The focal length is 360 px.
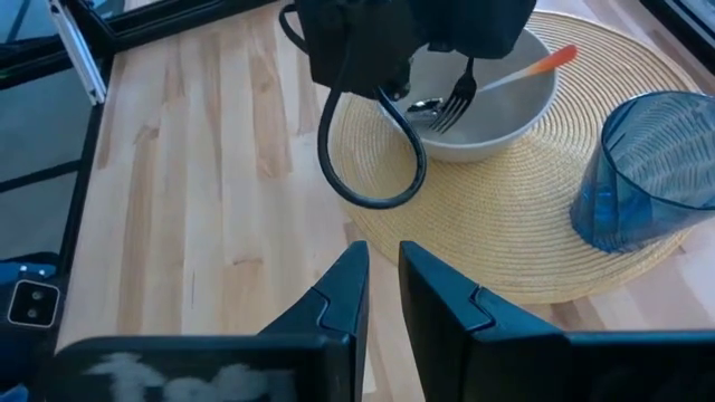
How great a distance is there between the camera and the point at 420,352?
8.6 centimetres

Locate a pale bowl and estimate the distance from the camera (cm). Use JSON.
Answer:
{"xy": [498, 106], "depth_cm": 39.7}

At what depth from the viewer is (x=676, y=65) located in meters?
0.375

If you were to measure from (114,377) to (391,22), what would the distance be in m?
0.196

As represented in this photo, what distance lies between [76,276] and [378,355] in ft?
1.157

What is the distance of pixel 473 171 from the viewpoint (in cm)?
36.9

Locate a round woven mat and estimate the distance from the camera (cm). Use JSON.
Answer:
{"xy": [448, 233], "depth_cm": 34.3}

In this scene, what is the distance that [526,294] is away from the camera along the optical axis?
30.6cm

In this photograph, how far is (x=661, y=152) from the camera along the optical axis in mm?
272

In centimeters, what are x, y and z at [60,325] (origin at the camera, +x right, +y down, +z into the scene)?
(-31.6, 13.4, 38.1)

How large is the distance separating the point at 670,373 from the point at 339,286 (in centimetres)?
5.3

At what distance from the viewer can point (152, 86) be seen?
1.760 ft

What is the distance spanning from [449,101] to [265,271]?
0.257 metres

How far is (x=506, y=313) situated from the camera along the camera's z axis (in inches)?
2.55

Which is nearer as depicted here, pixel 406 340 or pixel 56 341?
pixel 406 340

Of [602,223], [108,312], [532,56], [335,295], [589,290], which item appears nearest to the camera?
[335,295]

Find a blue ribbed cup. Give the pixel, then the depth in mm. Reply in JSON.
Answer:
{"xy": [655, 168], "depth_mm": 283}

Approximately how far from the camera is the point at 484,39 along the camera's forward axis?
237mm

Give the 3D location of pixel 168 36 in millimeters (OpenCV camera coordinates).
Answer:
(-311, -268, 589)

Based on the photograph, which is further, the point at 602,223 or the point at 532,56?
the point at 532,56
